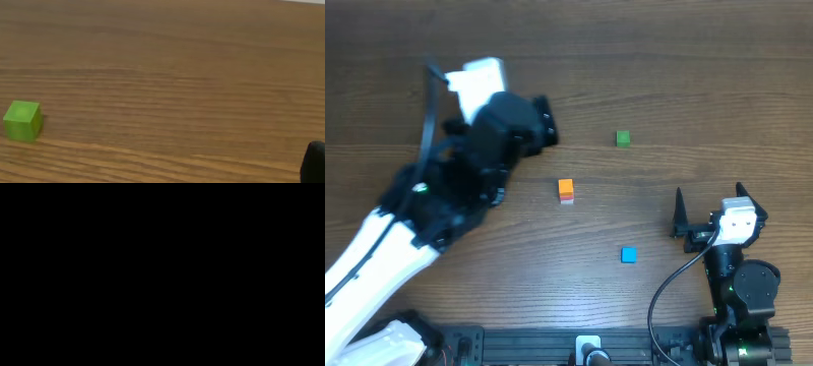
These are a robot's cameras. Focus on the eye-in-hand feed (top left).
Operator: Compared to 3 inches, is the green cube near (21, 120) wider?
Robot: Nope.
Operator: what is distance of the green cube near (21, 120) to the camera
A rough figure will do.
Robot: 12 inches.
